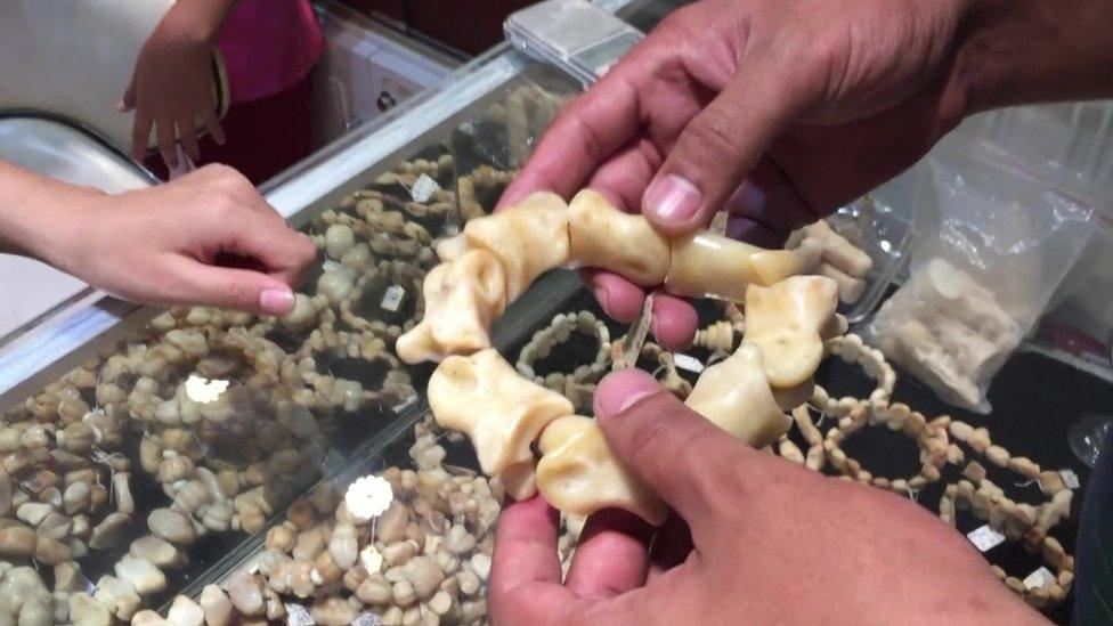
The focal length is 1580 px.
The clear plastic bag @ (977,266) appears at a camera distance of 0.608 metres.
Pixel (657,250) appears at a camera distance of 0.449 metres.
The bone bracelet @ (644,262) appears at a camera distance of 0.453 metres.
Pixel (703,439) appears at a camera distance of 0.361 metres.
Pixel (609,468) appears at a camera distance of 0.398 metres.
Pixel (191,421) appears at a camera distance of 0.514 metres.
